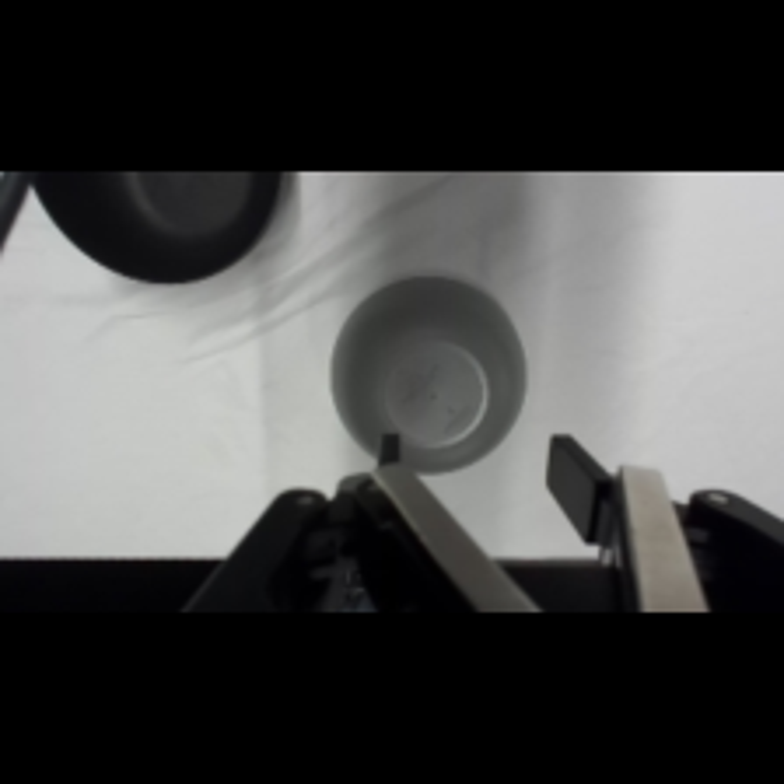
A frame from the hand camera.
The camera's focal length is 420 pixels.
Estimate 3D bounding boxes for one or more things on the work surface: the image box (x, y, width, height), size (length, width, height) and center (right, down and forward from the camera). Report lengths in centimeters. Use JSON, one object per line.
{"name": "gray bowl", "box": [332, 276, 193, 196], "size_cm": [15.6, 15.1, 5.5], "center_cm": [3.0, -1.7, 35.5]}

